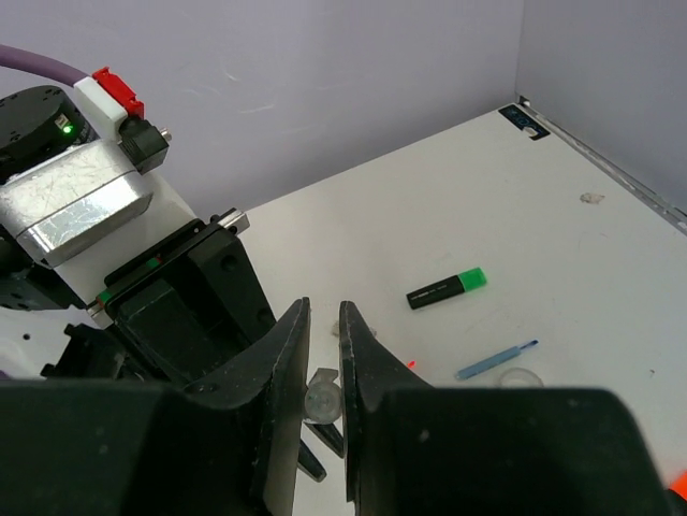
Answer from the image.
1. Would you say pixel (x=499, y=312) is behind pixel (x=383, y=23), depth-wise, from the camera's view?
Nope
2. Along the viewing direction, how far away is pixel (x=594, y=269)?
518 millimeters
3. Camera distance of pixel (x=295, y=44)?
621 millimeters
4. What's the z-distance of pixel (x=450, y=270) from the camera?
563 millimeters
5. What's the distance from my viewpoint to pixel (x=122, y=289)?
161 millimeters
